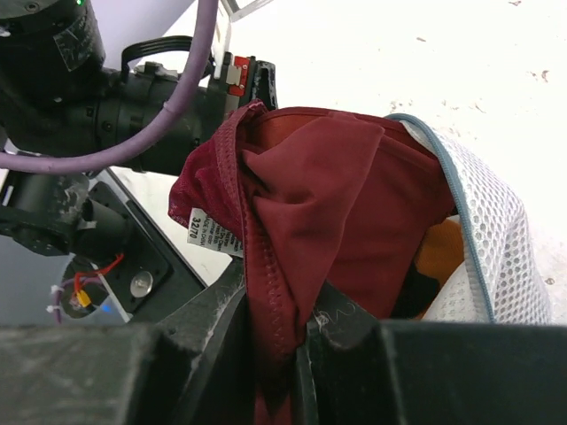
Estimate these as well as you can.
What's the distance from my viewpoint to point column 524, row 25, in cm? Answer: 36.7 cm
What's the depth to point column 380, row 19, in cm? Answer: 44.6 cm
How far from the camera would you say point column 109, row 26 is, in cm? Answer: 60.0 cm
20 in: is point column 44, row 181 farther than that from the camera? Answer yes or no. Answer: no
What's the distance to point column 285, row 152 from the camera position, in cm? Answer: 9.7 cm
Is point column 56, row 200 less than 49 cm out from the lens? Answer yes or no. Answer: yes
